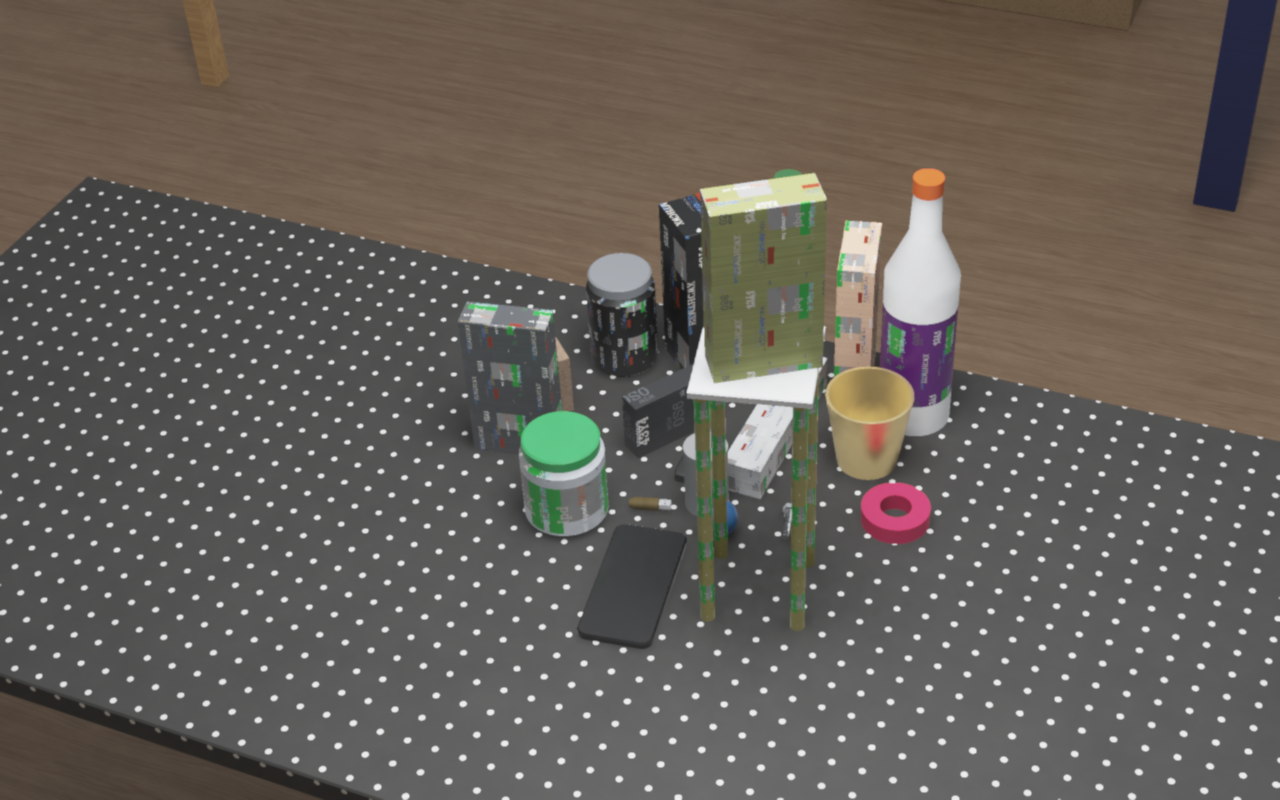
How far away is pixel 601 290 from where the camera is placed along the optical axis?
2.021m

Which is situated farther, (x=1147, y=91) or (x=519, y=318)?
(x=1147, y=91)

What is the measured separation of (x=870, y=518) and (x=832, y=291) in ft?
5.215

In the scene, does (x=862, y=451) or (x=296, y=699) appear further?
(x=862, y=451)

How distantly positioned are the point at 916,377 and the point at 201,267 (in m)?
0.889

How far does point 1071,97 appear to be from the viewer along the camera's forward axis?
12.783 feet

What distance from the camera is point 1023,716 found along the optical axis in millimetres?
1710

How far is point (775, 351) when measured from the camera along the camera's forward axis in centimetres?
161.9

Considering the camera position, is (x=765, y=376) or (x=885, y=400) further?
(x=885, y=400)

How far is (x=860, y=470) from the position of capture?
194.4cm

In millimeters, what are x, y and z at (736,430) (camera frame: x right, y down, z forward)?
(103, 32, 2020)

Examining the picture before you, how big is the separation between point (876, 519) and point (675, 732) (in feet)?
1.050

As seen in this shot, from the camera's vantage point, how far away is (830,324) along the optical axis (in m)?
3.365

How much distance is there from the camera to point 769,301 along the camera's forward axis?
1.583 meters

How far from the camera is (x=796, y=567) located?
1744 mm

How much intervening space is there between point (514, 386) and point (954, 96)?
2209 millimetres

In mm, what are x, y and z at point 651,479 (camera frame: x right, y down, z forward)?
(12, 82, 1968)
